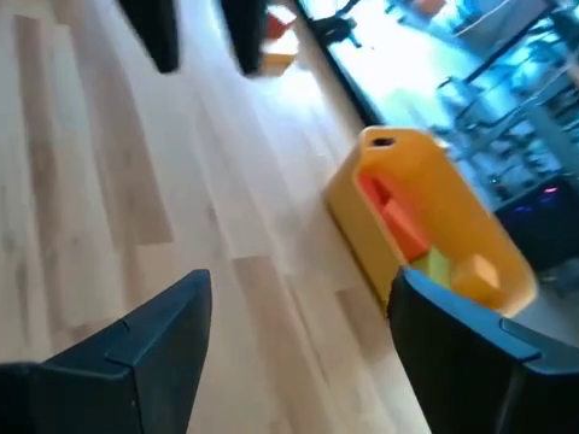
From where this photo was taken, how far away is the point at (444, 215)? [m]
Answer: It's roughly 0.449 m from the lens.
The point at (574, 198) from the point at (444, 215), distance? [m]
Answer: It comes to 2.590 m.
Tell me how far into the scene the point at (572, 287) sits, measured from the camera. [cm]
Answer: Its depth is about 268.4 cm.
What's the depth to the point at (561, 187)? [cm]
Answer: About 254.2 cm.
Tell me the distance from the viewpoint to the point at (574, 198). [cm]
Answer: It's 250.2 cm away.
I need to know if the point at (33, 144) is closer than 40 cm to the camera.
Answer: Yes.
